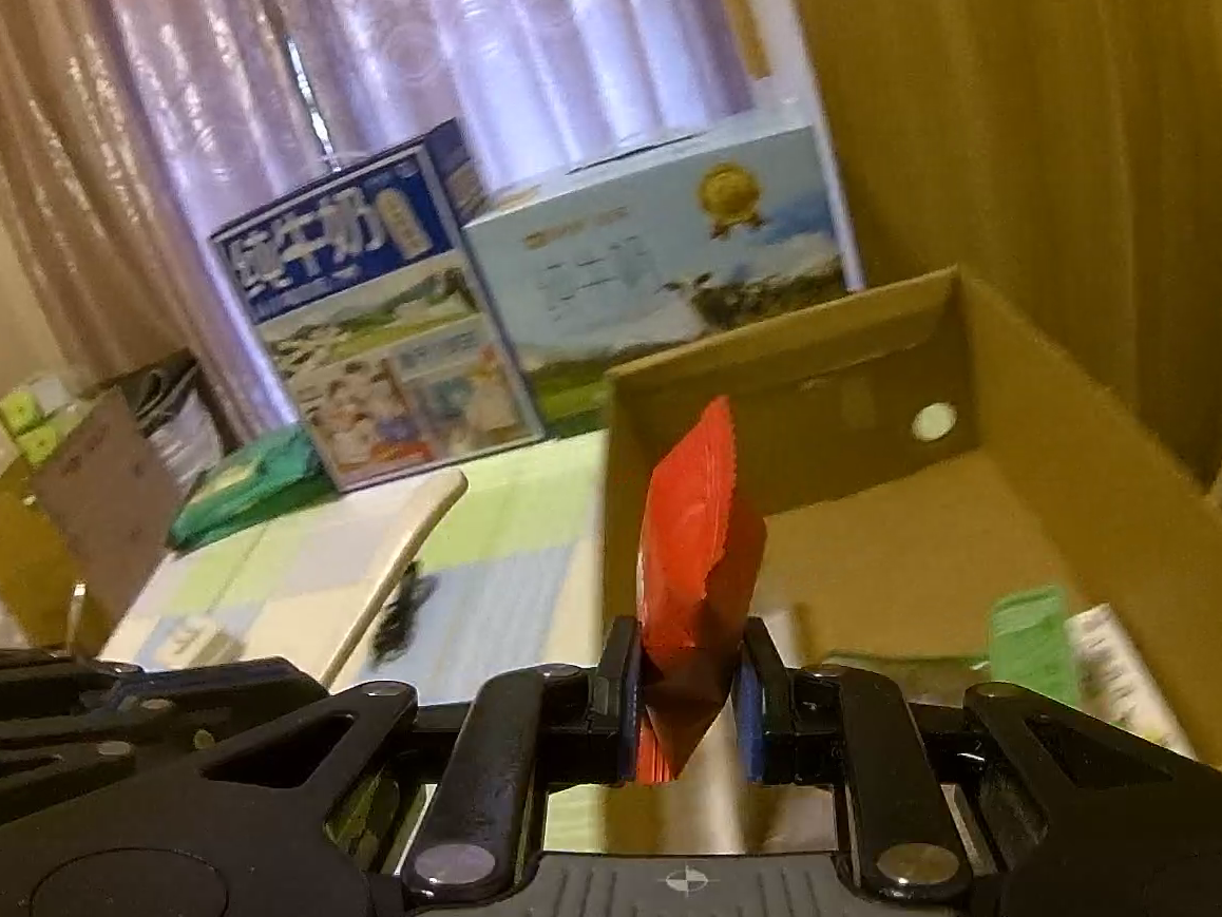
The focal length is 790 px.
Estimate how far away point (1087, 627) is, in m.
0.313
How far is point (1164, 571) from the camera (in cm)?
26.3
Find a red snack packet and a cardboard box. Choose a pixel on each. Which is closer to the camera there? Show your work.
Red snack packet: at (701, 534), depth: about 11.6 cm
Cardboard box: at (895, 534), depth: about 45.1 cm
Comparison: 11.6 < 45.1
Closer to the camera: red snack packet
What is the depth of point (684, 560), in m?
0.115
